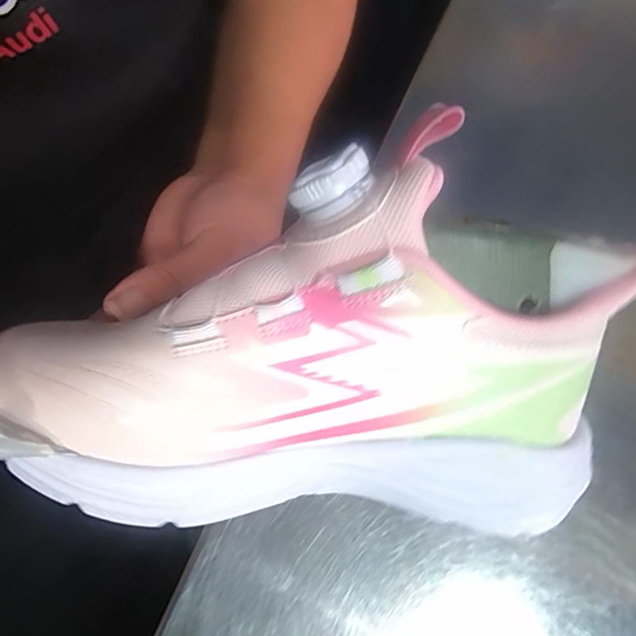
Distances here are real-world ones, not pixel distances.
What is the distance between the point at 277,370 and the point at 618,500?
0.628ft

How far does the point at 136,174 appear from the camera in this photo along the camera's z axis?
10.21 inches

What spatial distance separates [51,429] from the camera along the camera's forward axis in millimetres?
155

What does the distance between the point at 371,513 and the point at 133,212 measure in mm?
202

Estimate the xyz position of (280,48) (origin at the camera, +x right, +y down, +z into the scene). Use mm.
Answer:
(-21, -152, 271)

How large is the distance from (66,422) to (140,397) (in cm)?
2.6

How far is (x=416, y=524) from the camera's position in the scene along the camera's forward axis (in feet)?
0.771

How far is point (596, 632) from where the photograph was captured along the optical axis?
220 mm

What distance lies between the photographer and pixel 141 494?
6.30 inches

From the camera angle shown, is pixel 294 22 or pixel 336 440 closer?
pixel 336 440

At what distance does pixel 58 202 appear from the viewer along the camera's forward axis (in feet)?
0.756

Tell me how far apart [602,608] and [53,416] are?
249mm

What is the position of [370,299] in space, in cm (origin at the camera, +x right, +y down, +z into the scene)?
(1.6, -0.6, 15.0)

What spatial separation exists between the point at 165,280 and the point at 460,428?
133 millimetres

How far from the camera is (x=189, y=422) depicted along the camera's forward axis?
0.509 feet

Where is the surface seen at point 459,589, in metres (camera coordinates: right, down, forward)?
(0.067, 0.129, 0.229)

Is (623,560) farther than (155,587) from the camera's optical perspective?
No

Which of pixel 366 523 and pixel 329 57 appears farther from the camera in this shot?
pixel 329 57

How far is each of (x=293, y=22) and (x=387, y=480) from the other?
0.823 feet

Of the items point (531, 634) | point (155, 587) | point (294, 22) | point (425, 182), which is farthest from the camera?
point (155, 587)

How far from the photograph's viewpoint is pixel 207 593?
23.3cm

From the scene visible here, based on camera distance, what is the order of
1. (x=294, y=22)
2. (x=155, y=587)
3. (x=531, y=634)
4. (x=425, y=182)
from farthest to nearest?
(x=155, y=587), (x=294, y=22), (x=531, y=634), (x=425, y=182)

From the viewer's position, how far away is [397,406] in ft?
0.527
